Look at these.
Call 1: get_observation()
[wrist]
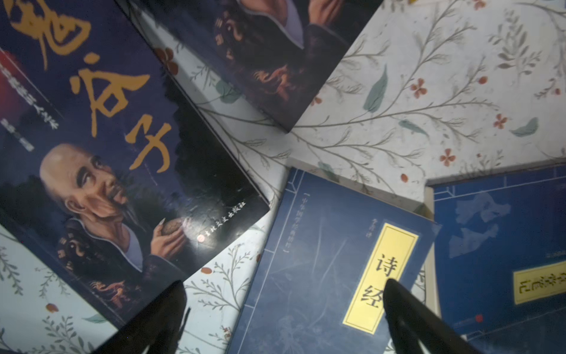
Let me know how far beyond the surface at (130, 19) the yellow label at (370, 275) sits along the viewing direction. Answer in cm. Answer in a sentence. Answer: The range offset of the yellow label at (370, 275) beyond the surface at (130, 19) is 3.4 cm.
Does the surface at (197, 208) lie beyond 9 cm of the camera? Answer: yes
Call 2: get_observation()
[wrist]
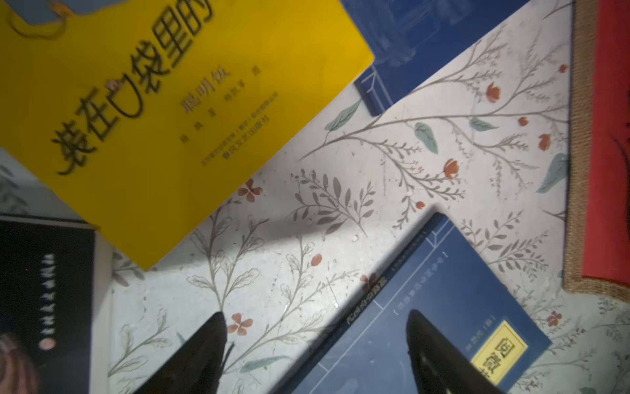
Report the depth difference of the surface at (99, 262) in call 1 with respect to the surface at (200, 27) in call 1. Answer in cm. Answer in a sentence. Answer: Seen from the camera, the surface at (99, 262) in call 1 lies further off than the surface at (200, 27) in call 1 by about 2.2 cm.
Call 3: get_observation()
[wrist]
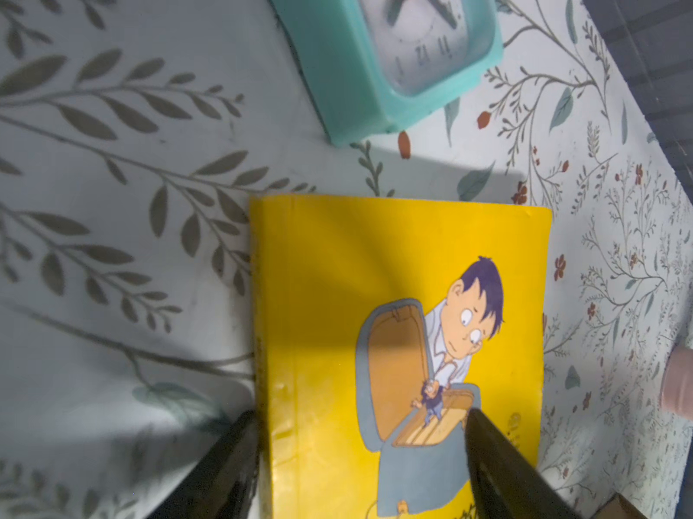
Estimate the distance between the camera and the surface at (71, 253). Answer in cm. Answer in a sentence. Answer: From the lens, the surface at (71, 253) is about 7.1 cm away.
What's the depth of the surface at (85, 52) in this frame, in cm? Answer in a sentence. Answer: From where the picture was taken, the surface at (85, 52) is about 6.8 cm away.
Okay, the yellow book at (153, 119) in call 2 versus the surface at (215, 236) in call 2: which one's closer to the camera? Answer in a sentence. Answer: Between the yellow book at (153, 119) in call 2 and the surface at (215, 236) in call 2, the one that comes first in depth is the yellow book at (153, 119) in call 2.
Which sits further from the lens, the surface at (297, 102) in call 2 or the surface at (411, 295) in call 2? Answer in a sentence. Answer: When the surface at (411, 295) in call 2 and the surface at (297, 102) in call 2 are compared by camera distance, the farther is the surface at (411, 295) in call 2.
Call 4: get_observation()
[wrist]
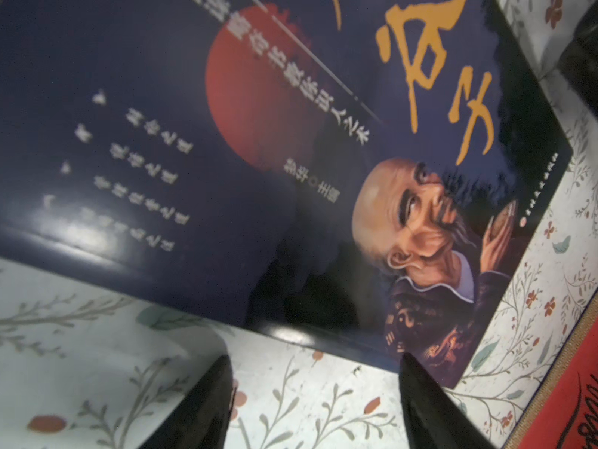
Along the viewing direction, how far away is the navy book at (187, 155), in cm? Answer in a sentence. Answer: Along the camera's viewing axis, the navy book at (187, 155) is 6.9 cm out.
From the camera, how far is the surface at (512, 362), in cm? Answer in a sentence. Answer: From the viewpoint of this photo, the surface at (512, 362) is 18.8 cm away.
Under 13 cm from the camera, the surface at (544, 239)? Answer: no
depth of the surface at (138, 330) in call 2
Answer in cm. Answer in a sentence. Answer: Seen from the camera, the surface at (138, 330) in call 2 lies at a depth of 12.1 cm.
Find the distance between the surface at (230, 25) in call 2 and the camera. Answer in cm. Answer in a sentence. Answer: Looking through the camera, the surface at (230, 25) in call 2 is about 9.4 cm away.
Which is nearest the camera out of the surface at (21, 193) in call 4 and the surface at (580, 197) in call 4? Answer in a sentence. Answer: Between the surface at (21, 193) in call 4 and the surface at (580, 197) in call 4, the lens is nearest to the surface at (21, 193) in call 4.
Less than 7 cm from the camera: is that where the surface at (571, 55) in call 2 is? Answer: no
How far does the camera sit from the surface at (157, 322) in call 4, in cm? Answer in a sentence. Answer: The surface at (157, 322) in call 4 appears at a camera distance of 8.7 cm.
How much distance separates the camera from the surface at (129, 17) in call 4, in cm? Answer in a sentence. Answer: Relative to the camera, the surface at (129, 17) in call 4 sits at a depth of 5.9 cm.
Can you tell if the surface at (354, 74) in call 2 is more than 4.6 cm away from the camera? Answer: yes
